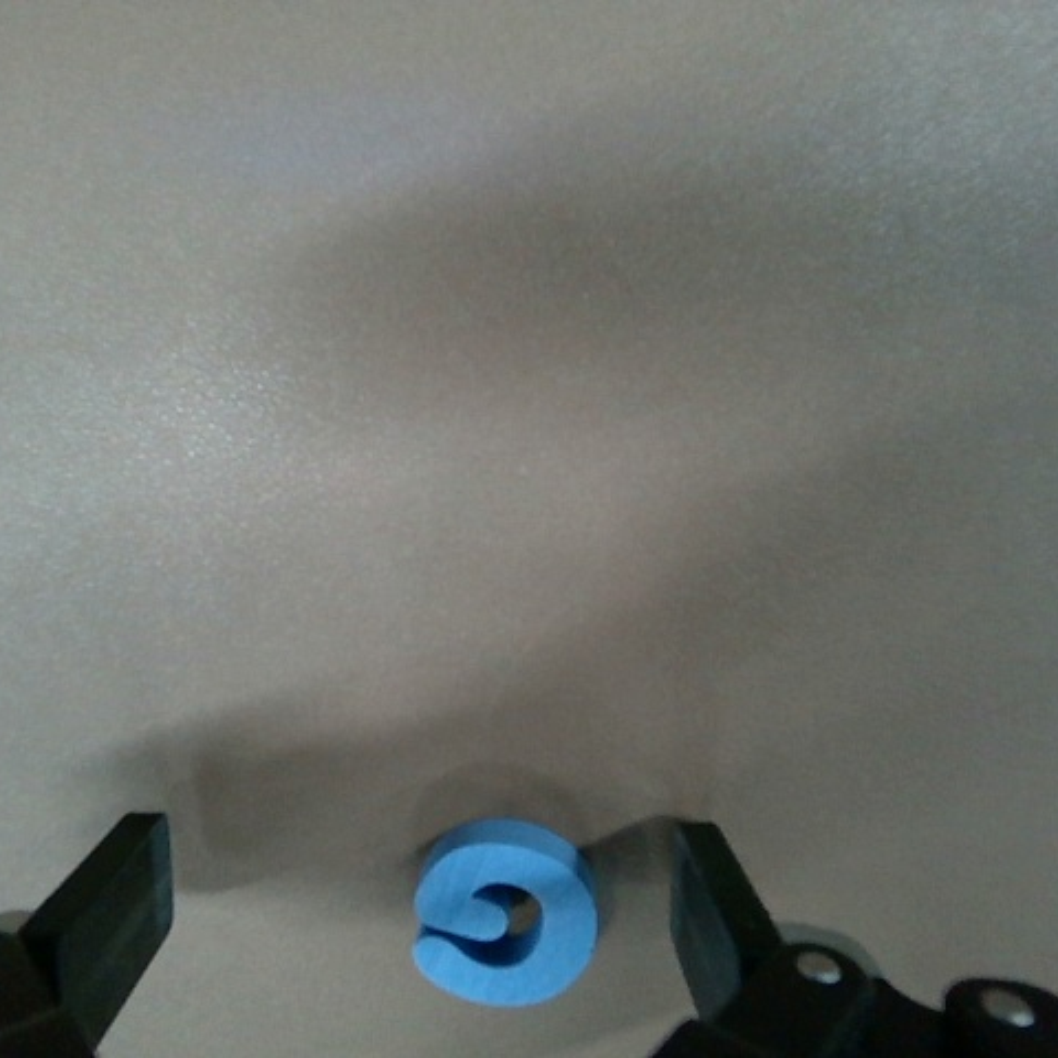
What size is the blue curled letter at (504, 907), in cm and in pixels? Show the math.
Actual size ≈ 3.3 cm
Opposite edges: (504, 821), (504, 1006)
Size in pixels = 1006 - 821 = 185 px
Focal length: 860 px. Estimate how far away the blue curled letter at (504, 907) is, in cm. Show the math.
Distance = focal length * actual size / size in pixels = 860 * 3.3 / 185 = 15.3 cm
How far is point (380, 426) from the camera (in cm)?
13.5
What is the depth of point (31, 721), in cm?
14.8
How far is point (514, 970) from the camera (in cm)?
14.7
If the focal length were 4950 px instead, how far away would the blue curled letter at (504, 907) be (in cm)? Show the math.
Distance = focal length * actual size / size in pixels = 4950 * 3.3 / 185 = 88.3 cm
